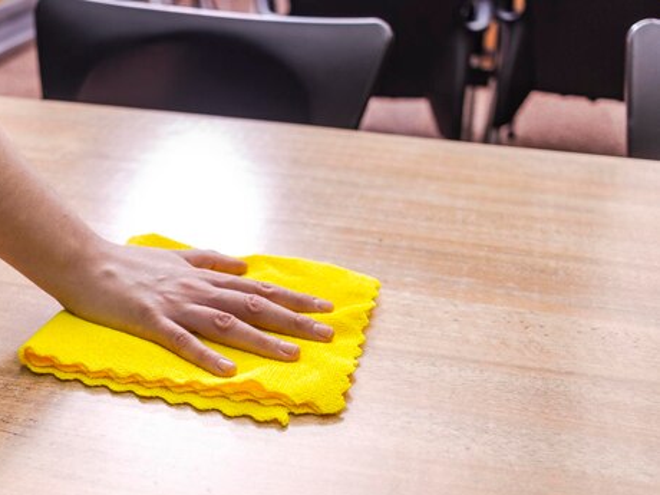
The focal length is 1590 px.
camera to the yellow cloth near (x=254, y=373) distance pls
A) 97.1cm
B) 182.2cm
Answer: A
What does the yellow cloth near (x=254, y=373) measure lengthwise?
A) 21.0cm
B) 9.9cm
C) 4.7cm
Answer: A
